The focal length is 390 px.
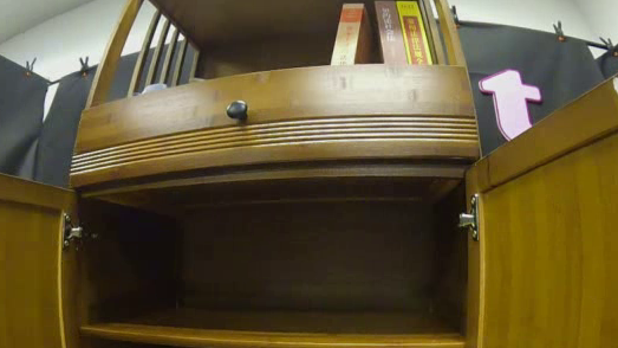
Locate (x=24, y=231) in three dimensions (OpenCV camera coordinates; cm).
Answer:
(-41.0, 5.8, 43.3)

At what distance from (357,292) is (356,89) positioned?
1.790 ft

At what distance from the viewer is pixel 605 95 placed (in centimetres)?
18.2

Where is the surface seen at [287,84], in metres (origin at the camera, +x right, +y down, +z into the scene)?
(-0.029, -0.143, 0.516)

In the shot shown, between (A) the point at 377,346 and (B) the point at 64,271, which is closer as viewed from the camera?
(A) the point at 377,346

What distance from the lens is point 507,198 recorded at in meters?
0.339

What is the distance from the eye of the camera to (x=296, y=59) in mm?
1052

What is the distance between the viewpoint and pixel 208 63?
1.099 meters

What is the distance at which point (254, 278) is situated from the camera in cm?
86.8

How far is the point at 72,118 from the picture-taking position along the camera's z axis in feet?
3.938

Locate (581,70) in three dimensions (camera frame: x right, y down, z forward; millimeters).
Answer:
(951, -518, 1077)

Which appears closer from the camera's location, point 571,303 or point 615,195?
point 615,195

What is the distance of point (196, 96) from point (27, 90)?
1230 mm

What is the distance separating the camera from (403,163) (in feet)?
1.527

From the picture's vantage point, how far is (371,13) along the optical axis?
774 millimetres

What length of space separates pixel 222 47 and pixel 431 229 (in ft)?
2.773

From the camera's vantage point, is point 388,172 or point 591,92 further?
point 388,172

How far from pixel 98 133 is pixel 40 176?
876mm

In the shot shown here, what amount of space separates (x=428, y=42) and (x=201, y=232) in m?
0.722

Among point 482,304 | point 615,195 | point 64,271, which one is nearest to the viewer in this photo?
point 615,195

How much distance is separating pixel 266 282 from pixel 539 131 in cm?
73.9

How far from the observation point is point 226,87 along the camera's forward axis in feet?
1.737

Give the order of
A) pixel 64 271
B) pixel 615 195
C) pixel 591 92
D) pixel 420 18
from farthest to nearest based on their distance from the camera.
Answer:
pixel 420 18
pixel 64 271
pixel 591 92
pixel 615 195
